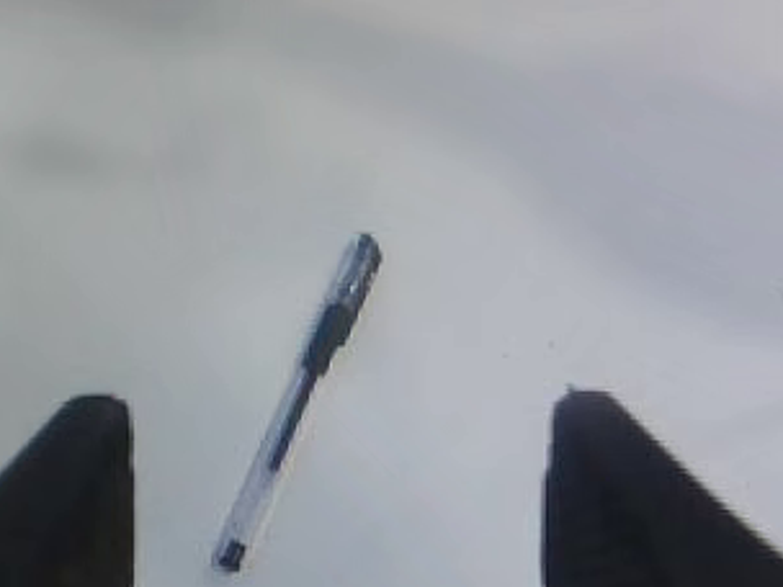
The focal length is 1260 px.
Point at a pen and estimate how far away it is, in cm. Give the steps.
Position in the image: (354, 276)
Opposite edges: (222, 570), (371, 239)
Size in pixels = √((371 - 222)² + (570 - 239)²) = 363 px
Real size ≈ 15.0 cm
Distance from the camera = focal length × real size / size in pixels = 1260 × 15.0 / 363 = 52.1 cm
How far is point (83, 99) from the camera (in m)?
0.558
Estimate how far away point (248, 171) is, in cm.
55.0
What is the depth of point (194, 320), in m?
0.507
